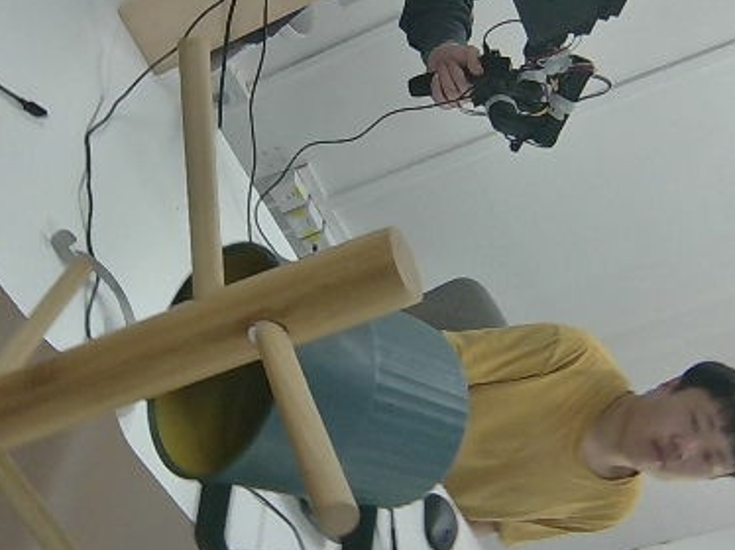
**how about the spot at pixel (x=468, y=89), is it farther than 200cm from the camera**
No.

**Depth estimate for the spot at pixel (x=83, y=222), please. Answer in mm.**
733mm.

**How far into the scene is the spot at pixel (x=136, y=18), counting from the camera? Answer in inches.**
38.3in.

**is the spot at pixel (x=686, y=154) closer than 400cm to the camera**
Yes.

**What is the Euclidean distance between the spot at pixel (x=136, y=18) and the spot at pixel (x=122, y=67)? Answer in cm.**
8.1cm.

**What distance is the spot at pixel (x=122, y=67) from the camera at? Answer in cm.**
92.5cm.

